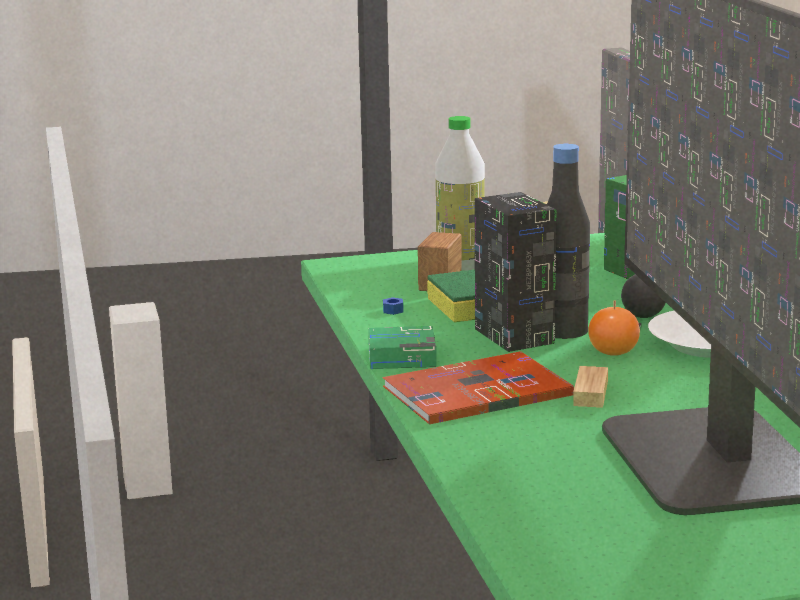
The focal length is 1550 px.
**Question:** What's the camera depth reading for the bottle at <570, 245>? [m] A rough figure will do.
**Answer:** 1.8 meters

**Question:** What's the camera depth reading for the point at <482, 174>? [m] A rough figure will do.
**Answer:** 2.1 meters

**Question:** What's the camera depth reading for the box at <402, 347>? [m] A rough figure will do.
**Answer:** 1.8 meters

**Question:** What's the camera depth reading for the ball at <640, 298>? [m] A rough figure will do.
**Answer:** 1.9 meters

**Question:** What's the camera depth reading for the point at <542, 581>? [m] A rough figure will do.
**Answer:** 1.3 meters

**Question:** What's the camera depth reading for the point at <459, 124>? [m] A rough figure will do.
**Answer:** 2.1 meters

